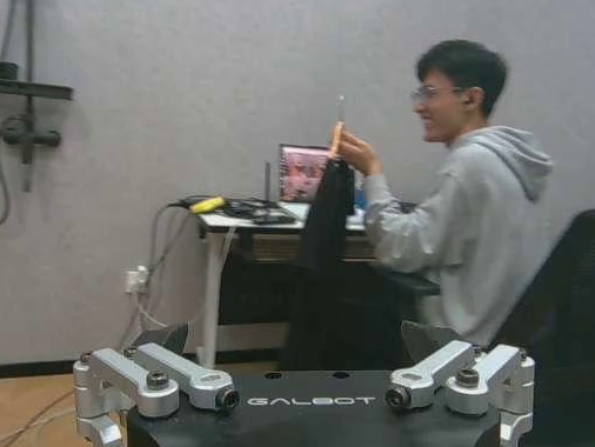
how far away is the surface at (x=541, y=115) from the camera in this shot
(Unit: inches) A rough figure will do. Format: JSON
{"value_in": 72}
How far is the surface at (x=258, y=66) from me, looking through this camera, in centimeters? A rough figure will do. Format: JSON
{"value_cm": 189}
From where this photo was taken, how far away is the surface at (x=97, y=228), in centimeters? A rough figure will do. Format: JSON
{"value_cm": 178}
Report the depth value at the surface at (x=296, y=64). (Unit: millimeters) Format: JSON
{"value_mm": 1948}
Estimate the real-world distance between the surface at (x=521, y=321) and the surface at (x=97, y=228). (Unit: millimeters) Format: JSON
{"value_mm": 1504}
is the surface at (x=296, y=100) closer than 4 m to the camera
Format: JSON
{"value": true}
